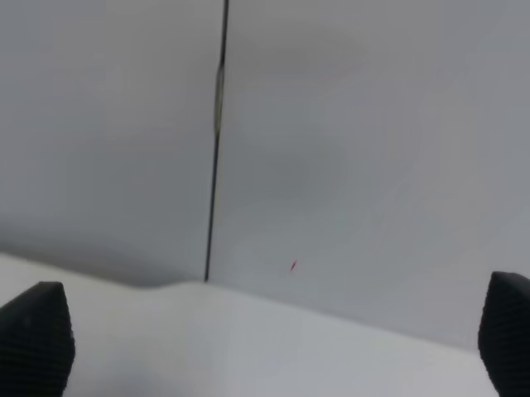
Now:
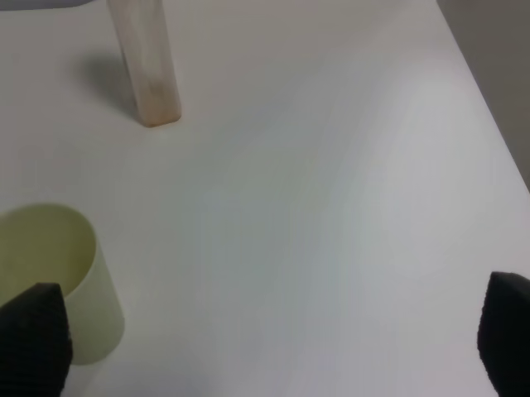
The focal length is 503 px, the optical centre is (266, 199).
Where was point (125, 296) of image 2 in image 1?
out of view
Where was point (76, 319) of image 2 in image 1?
out of view
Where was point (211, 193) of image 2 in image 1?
out of view
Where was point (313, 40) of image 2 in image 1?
out of view
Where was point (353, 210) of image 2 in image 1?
out of view
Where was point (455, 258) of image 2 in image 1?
out of view
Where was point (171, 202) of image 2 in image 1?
out of view
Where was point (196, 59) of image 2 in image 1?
out of view
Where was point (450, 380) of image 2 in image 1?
out of view
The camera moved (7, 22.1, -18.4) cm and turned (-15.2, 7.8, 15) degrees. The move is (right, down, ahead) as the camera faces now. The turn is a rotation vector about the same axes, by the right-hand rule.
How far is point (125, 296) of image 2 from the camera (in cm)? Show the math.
Same point in image 1: out of view, so can't triangulate
Depth ~ 38.9 cm
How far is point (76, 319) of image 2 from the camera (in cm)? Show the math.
Same point in image 1: out of view, so can't triangulate
Depth ~ 30.1 cm
